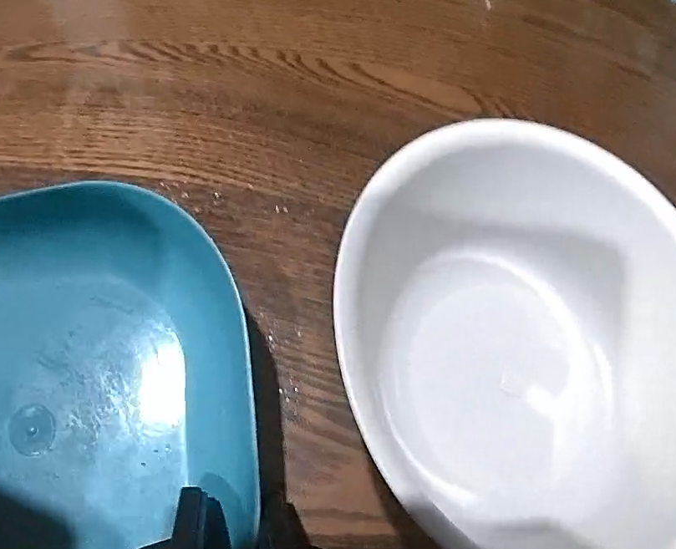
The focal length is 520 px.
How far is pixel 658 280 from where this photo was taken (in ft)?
0.43

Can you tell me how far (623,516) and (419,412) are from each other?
0.206 ft

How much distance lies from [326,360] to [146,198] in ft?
0.22

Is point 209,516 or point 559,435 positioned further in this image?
point 559,435

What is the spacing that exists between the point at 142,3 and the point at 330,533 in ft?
0.82

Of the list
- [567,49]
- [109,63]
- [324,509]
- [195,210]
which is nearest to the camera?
[324,509]

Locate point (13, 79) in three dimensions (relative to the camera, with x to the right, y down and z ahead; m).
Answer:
(-0.140, -0.098, 0.192)

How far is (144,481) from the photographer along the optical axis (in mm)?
117

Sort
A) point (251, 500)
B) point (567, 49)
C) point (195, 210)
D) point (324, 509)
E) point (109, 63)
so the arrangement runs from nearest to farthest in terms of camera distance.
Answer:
point (251, 500), point (324, 509), point (195, 210), point (109, 63), point (567, 49)

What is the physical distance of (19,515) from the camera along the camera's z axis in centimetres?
10.7

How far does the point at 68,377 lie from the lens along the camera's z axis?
126 mm

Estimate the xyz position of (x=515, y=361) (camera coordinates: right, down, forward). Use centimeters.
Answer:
(5.4, 2.4, 14.7)

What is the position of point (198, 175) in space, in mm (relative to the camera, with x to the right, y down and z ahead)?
(-46, -35, 170)

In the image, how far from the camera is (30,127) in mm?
177

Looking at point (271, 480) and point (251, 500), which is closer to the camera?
point (251, 500)

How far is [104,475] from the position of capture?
0.382 ft

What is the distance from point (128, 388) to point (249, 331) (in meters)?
0.04

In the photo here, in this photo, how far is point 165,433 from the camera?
12.3 cm

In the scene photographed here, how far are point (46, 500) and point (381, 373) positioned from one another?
95 millimetres

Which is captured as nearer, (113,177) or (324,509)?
(324,509)

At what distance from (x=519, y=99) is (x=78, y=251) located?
0.19 m

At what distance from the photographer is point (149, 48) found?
0.20m

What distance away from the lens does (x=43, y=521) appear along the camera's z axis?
10.8cm
